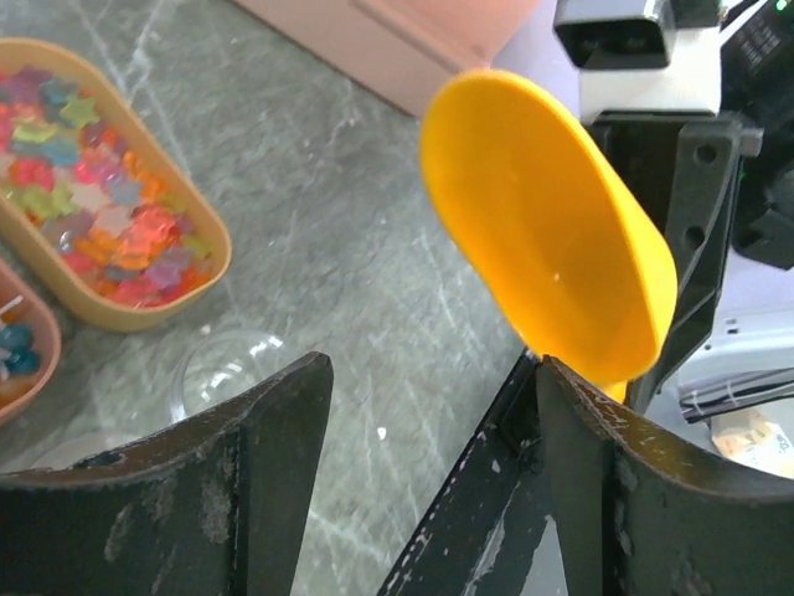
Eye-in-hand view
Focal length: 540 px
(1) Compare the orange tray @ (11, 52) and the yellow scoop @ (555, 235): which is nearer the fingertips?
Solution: yellow scoop
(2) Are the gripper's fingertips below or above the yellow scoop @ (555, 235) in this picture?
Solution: below
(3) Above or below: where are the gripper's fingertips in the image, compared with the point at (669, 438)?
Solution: above
